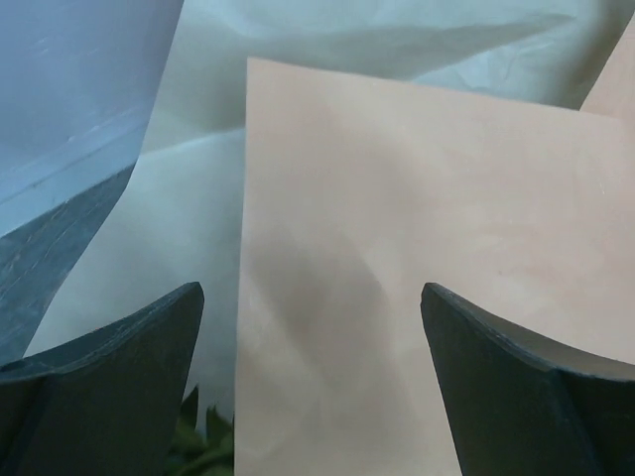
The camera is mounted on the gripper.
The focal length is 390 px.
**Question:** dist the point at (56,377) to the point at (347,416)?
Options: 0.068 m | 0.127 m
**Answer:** 0.127 m

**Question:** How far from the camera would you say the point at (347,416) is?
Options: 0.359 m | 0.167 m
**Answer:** 0.167 m

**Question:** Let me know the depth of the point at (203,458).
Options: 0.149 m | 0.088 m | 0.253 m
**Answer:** 0.149 m

